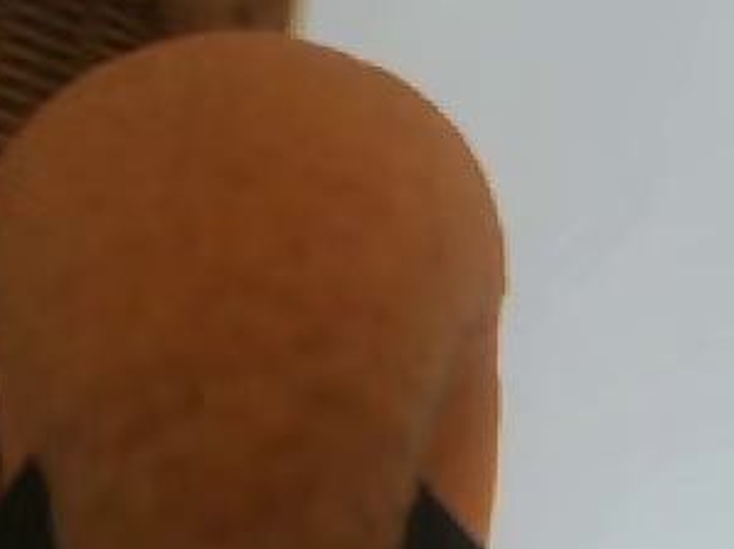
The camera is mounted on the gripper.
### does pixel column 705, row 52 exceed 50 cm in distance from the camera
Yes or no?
no

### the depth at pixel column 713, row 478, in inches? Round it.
Somewhere near 12 in.

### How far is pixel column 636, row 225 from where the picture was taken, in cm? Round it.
Its depth is about 30 cm.

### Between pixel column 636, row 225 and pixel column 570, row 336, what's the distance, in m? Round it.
Roughly 0.03 m in a straight line.

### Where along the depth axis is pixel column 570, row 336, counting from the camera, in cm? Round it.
30 cm, roughly.

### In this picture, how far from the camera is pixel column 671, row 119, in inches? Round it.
Maybe 12 in.

